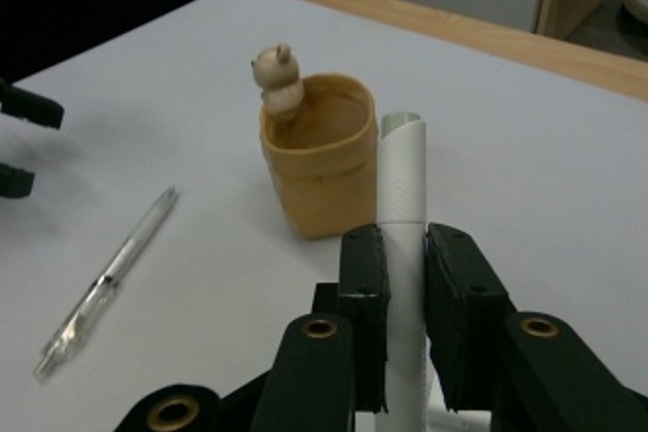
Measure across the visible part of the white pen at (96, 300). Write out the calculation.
Actual size ≈ 14.1 cm
Edges: (38, 378), (176, 195)
Size in pixels = √((176 − 38)² + (378 − 195)²) = 229 px
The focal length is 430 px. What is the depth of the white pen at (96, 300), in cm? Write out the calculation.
Distance from the camera = focal length × actual size / size in pixels = 430 × 14.1 / 229 = 26.5 cm
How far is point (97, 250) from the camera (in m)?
0.294
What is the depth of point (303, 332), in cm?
6.7
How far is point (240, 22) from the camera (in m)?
0.515
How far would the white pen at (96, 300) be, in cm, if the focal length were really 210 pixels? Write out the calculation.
Distance from the camera = focal length × actual size / size in pixels = 210 × 14.1 / 229 = 12.9 cm
